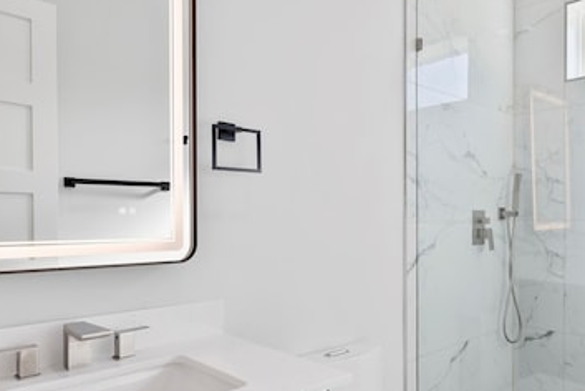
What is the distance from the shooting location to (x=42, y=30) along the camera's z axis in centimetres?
126

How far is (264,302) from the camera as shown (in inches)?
63.2

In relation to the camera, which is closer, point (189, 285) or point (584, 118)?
point (189, 285)

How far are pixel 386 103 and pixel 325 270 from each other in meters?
0.70

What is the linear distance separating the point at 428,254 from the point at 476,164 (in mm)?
423

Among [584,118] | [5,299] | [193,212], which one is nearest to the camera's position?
[5,299]

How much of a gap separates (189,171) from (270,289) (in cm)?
44

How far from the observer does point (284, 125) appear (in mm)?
1667

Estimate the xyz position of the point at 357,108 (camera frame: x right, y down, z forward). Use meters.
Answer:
(0.23, -0.31, 1.91)

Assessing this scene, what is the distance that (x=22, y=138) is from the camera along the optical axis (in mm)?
1226

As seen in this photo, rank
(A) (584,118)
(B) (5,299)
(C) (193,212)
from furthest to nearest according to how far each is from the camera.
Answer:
(A) (584,118), (C) (193,212), (B) (5,299)

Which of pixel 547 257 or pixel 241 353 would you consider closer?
pixel 241 353

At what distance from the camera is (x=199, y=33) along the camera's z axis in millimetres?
1489

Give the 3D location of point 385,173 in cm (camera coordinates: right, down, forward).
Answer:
(35, -8, 201)

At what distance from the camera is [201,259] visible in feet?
4.85

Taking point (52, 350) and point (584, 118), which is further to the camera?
point (584, 118)

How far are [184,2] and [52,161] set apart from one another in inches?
20.7

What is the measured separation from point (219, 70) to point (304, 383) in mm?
875

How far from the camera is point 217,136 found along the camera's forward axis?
4.91 ft

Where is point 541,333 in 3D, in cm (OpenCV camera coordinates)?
(103, 58, 214)

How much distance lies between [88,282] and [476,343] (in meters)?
1.60

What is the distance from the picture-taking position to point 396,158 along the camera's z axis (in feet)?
6.79

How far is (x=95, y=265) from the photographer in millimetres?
1268
